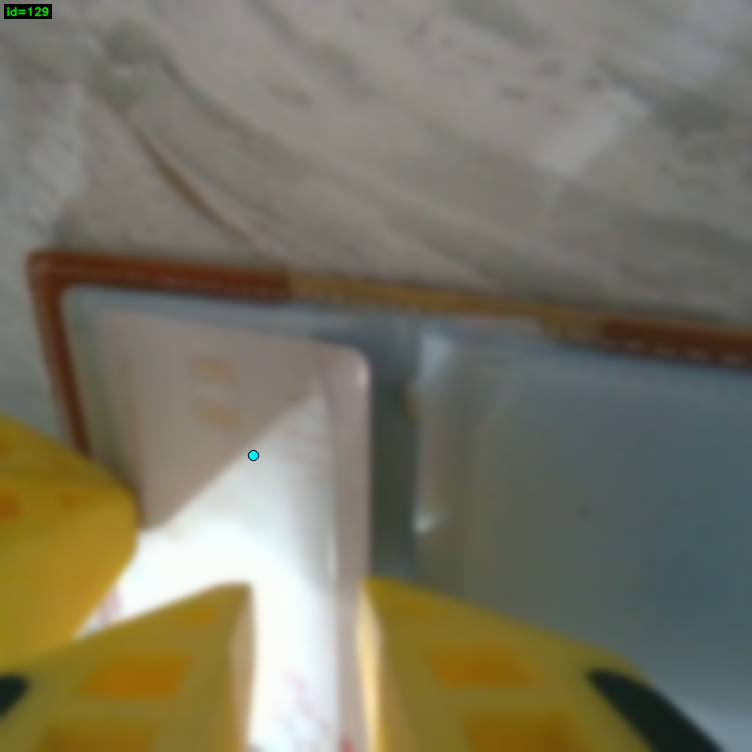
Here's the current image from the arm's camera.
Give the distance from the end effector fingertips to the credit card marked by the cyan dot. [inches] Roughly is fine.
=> 1 in.
